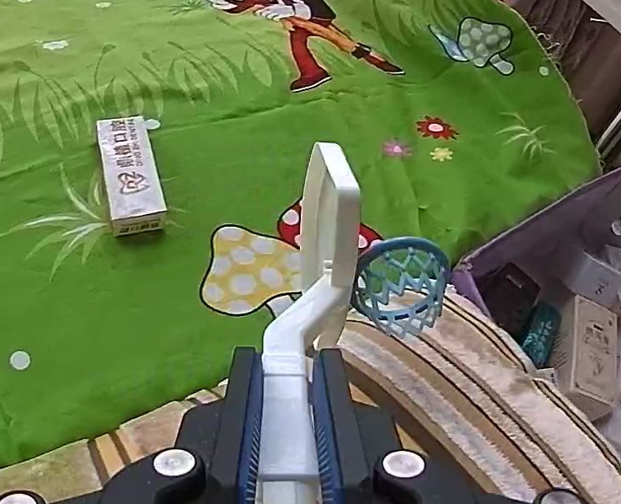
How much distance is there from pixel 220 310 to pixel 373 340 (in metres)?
0.085

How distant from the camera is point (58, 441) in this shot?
20.1cm

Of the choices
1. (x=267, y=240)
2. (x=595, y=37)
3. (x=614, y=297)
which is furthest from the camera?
(x=595, y=37)

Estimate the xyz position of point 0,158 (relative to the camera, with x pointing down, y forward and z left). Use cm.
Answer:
(-5.6, 27.5, 19.0)

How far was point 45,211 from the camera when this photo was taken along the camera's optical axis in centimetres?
26.4

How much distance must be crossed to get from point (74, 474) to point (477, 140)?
36.3cm

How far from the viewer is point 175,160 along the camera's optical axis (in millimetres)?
309

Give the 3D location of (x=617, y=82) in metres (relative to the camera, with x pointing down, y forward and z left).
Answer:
(-0.428, 1.131, -0.804)

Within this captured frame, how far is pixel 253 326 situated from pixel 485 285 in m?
0.223

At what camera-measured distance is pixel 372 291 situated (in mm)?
158

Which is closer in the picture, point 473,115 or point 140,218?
point 140,218

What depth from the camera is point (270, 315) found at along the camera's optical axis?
0.874 ft

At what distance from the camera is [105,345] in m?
0.234

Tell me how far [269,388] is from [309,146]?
256 millimetres

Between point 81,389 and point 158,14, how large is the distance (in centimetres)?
32.4

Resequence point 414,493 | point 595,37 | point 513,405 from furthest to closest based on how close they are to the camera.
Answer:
point 595,37 → point 513,405 → point 414,493

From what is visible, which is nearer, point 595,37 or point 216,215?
point 216,215

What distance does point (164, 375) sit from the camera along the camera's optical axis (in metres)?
0.233

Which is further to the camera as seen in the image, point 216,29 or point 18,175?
point 216,29

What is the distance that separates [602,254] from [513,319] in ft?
0.591

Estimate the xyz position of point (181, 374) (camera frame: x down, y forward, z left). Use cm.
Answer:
(5.8, 23.6, 6.0)

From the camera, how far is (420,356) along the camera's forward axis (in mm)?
207

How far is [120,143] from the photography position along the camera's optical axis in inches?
11.25
